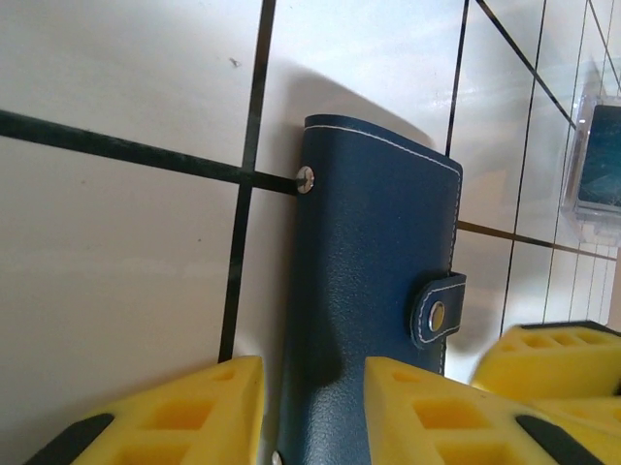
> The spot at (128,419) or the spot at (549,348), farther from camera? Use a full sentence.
Of the spot at (128,419) and the spot at (549,348), the one with the larger depth is the spot at (549,348).
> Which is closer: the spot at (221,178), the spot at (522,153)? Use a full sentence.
Between the spot at (221,178) and the spot at (522,153), the one closer to the camera is the spot at (221,178).
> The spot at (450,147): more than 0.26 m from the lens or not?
no
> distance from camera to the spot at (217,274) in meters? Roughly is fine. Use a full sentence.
The camera sees the spot at (217,274) at a depth of 0.09 m.
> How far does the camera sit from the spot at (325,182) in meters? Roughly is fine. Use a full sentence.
The spot at (325,182) appears at a camera distance of 0.09 m.
